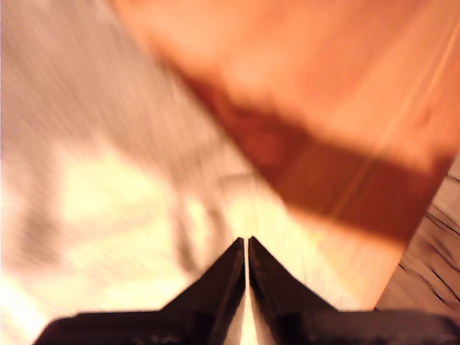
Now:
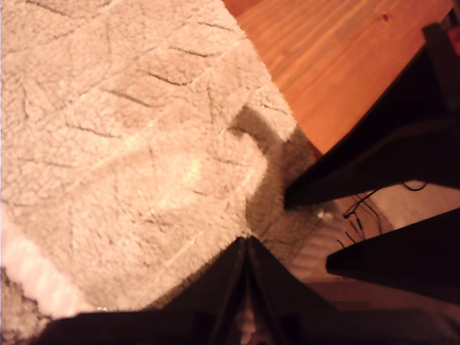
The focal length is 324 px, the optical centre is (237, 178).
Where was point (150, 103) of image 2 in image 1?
hidden
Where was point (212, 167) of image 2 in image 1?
hidden
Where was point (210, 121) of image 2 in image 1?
hidden
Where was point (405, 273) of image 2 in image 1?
out of view
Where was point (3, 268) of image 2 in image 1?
out of view
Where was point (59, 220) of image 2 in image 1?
out of view
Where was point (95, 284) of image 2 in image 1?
out of view
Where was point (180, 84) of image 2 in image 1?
hidden
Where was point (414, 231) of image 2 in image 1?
out of view
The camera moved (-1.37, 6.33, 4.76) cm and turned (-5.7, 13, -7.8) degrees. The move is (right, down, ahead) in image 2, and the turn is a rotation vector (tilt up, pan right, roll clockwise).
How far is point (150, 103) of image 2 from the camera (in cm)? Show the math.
Match in image 1: hidden, so can't triangulate
Depth ~ 12.6 cm
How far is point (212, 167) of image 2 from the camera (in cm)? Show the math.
Match in image 1: hidden, so can't triangulate
Depth ~ 13.4 cm
